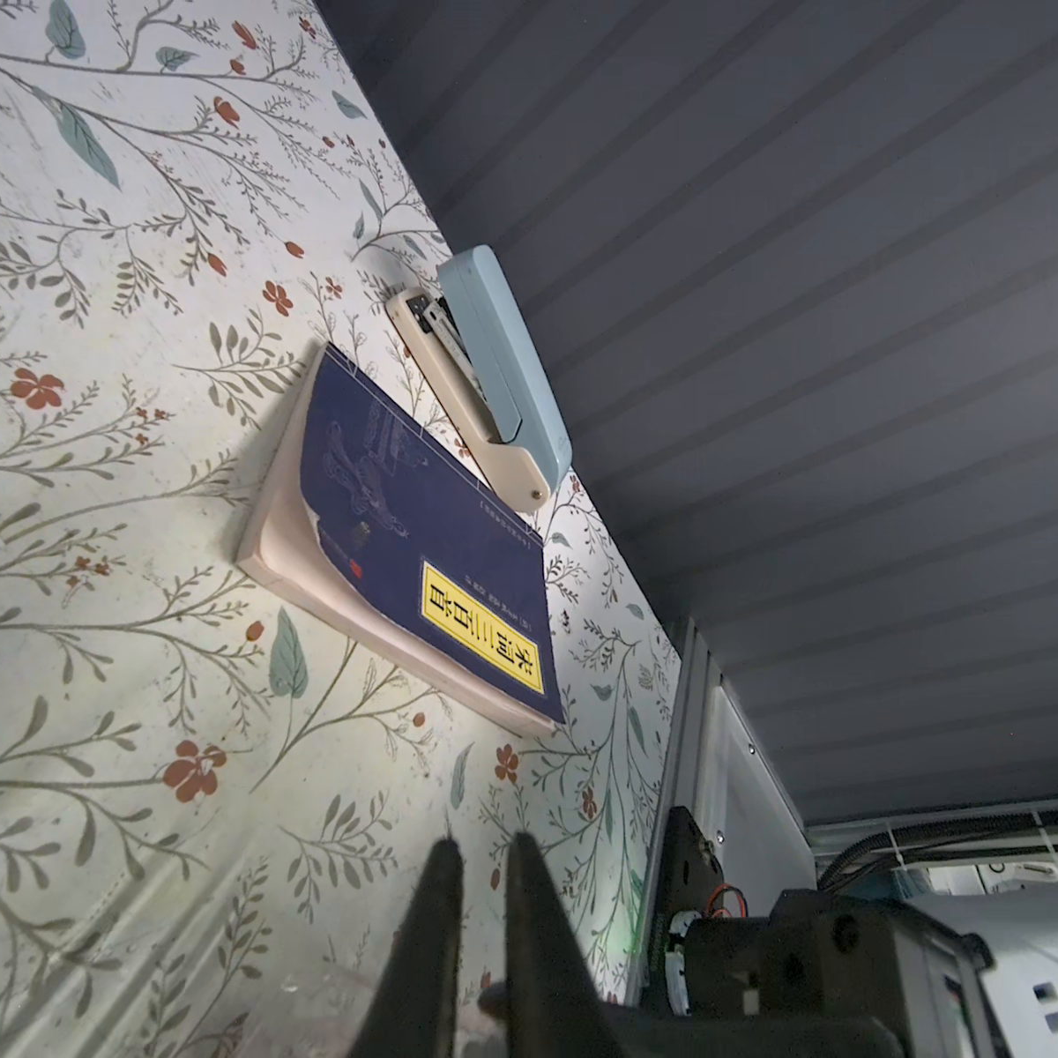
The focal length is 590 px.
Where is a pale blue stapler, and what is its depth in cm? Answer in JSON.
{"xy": [466, 332], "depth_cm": 35.1}
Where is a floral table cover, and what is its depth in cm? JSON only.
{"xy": [37, 802], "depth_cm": 15.7}
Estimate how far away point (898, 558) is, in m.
0.508
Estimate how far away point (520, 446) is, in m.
0.369
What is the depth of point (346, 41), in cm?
50.3
